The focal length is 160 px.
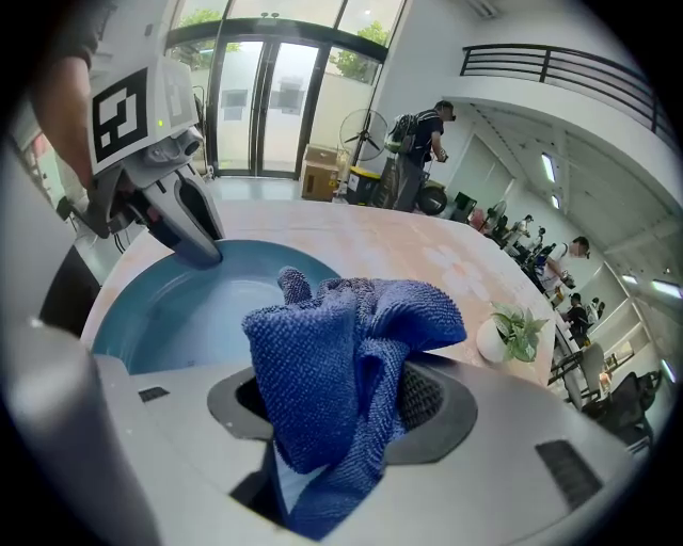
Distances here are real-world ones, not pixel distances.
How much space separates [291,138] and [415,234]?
302.8 centimetres

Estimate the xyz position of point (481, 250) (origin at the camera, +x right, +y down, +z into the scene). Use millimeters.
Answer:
(509, -72, 476)

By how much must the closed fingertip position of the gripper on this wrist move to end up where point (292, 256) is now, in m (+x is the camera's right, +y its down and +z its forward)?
(-0.041, -0.066, 0.049)

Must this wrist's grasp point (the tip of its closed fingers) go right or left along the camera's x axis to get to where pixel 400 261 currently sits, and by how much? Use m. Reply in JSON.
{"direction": "right", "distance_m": 0.113}

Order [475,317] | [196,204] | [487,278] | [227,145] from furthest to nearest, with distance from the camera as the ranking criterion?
[227,145]
[487,278]
[475,317]
[196,204]

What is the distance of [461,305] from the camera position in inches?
9.23

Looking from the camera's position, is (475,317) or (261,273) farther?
(475,317)

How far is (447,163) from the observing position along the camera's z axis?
285.5cm

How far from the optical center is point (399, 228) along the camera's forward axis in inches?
15.20

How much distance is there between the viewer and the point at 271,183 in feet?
8.020

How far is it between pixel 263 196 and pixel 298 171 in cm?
103.1

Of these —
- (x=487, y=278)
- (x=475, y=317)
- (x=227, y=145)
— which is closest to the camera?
(x=475, y=317)

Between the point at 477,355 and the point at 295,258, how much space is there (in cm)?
26.9

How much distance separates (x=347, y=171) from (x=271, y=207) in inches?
99.96

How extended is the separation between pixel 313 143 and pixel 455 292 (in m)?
3.184

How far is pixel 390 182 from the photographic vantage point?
232.8 cm

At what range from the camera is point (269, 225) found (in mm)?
266

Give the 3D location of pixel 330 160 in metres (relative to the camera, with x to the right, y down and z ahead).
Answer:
(-0.175, -1.712, 2.239)

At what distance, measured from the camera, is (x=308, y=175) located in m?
2.045

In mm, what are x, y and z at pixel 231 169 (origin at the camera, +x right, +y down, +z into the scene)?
(-1951, -1787, 2251)

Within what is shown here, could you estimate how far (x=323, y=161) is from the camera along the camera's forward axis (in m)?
2.228

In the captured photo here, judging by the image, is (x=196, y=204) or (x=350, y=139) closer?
(x=196, y=204)

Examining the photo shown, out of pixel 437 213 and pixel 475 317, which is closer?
pixel 475 317

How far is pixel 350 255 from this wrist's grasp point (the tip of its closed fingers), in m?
0.171

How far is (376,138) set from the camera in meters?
2.061

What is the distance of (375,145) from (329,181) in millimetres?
951
